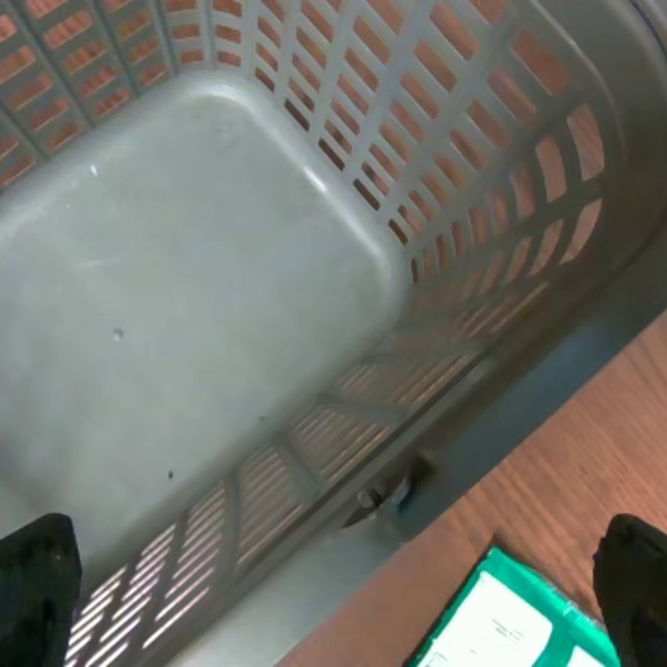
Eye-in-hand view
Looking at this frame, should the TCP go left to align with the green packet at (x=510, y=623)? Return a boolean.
False

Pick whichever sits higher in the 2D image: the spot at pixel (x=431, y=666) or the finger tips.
The finger tips are higher in the 2D image.

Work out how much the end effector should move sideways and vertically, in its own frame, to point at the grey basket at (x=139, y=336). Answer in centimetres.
Shift 13.2 cm left and 10.7 cm down.

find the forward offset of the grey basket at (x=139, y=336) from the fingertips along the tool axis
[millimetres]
That'd be 292 mm.

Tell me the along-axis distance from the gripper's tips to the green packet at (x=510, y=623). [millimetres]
209 mm along the approach axis.

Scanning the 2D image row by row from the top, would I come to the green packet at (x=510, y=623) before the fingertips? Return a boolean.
False.

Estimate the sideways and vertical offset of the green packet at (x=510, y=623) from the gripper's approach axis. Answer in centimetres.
Go 11.9 cm right and 28.4 cm down.

